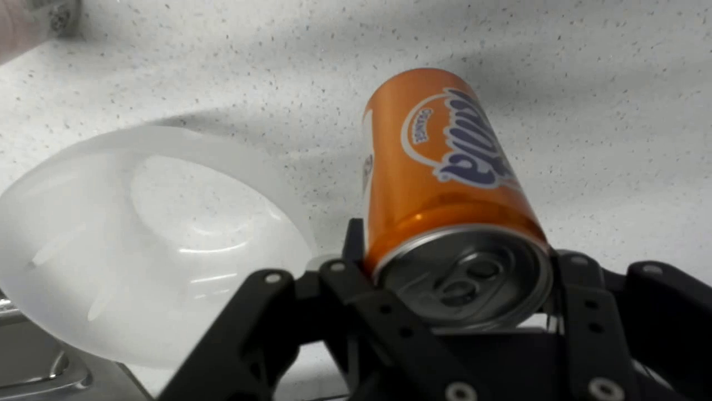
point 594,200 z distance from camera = 36.7cm
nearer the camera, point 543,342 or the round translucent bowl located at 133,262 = point 543,342
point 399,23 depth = 26.4cm
